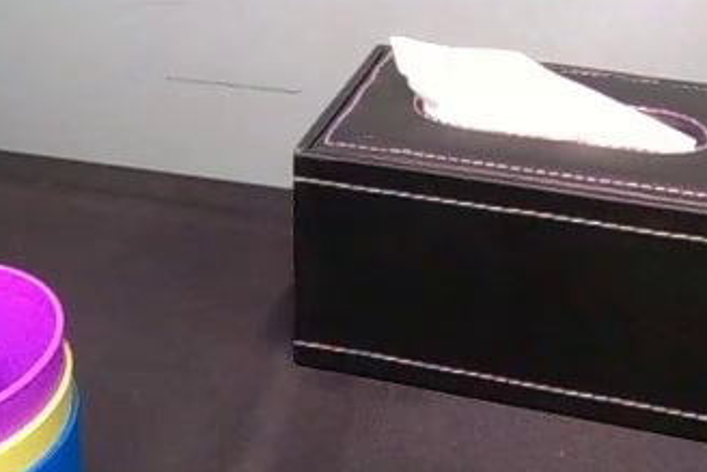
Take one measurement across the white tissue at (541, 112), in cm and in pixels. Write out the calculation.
Physical size ≈ 2.7 cm
Edge pixels: (538, 137), (547, 68)
Size in pixels = √((547 - 538)² + (137 - 68)²) = 70 px
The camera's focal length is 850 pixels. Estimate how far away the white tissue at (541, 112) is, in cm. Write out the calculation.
Depth = focal length · physical size / size in pixels = 850 · 2.7 / 70 = 32.8 cm
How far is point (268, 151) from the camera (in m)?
0.755
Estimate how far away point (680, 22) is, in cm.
61.2
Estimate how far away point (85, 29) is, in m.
0.729
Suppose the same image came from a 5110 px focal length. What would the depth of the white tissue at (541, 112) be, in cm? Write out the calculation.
Depth = focal length · physical size / size in pixels = 5110 · 2.7 / 70 = 197.1 cm
